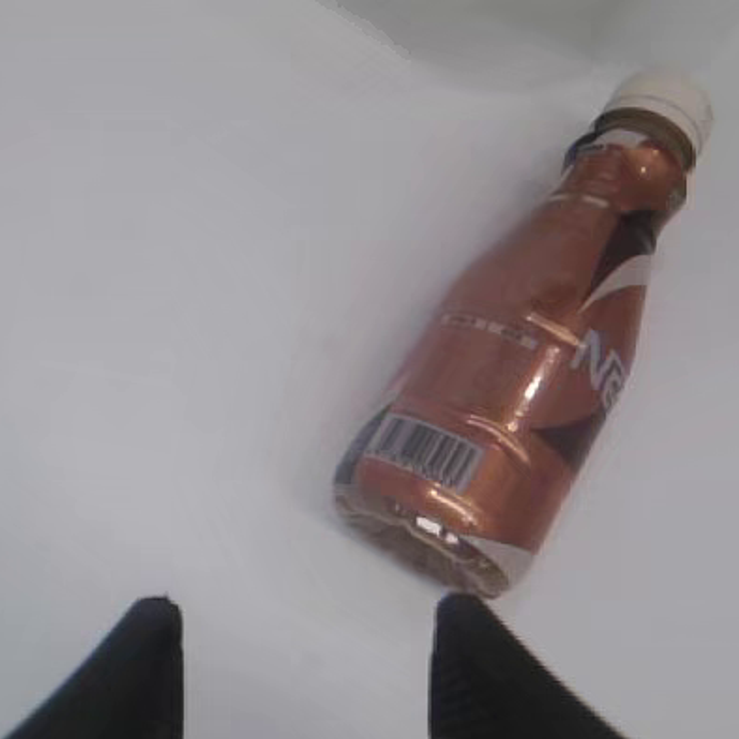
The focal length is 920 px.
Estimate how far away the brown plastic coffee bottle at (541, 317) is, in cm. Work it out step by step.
True span ≈ 5.1 cm
Endpoints: (468, 270), (627, 373)
Apparent span = √((627 − 468)² + (373 − 270)²) = 189 px
Distance from the camera = focal length × true span / apparent span = 920 × 5.1 / 189 = 24.8 cm
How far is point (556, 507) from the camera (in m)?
0.242
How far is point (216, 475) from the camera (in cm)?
28.0
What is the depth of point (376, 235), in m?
0.304
